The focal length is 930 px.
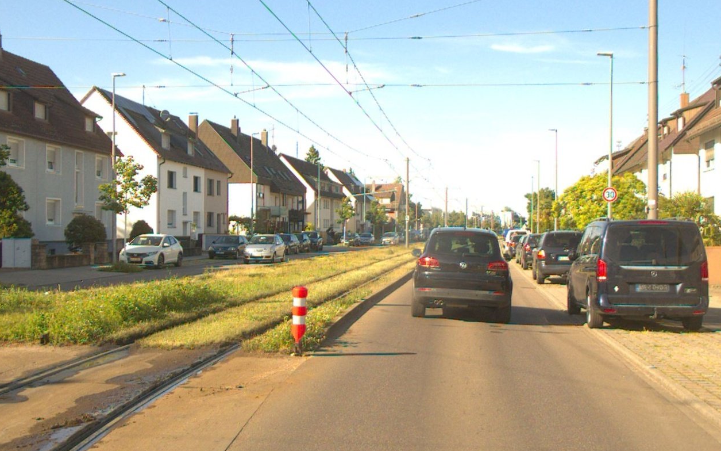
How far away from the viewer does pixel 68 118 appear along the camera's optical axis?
183ft

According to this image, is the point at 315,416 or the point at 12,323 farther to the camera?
the point at 12,323

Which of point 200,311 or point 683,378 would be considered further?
point 200,311

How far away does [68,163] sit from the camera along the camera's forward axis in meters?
52.6

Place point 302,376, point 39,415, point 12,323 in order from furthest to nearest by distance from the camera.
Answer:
point 12,323 > point 302,376 > point 39,415

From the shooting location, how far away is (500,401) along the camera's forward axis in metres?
8.91

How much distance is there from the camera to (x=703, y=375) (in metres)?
11.0

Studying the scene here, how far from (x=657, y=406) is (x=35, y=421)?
18.7 ft

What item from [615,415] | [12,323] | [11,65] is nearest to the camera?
[615,415]

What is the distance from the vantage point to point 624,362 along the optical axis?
40.4ft

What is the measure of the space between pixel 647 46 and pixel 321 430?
24.3m

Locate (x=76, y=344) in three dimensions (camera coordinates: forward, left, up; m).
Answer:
(11.86, 3.69, -1.48)

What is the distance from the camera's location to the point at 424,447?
684 cm

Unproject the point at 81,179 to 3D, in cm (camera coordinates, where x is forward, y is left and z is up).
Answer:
(5450, 1665, 264)

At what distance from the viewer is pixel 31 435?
266 inches

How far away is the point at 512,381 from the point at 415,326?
5590 millimetres

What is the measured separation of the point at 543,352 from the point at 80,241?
38.5 meters

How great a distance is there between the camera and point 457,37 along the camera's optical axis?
2874cm

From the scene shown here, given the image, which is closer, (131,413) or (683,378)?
(131,413)

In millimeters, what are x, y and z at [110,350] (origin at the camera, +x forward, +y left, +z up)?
(11923, 3267, -1549)

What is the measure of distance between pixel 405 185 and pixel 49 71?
97.2ft

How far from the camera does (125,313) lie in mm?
13858

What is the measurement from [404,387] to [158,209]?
60437mm
